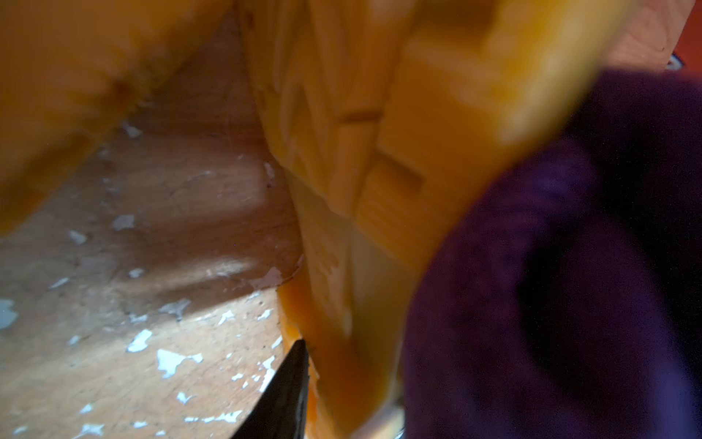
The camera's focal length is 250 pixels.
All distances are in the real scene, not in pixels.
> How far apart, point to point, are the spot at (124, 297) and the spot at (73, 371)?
1.1in
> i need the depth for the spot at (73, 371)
3.2in
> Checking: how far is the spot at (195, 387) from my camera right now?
4.2in
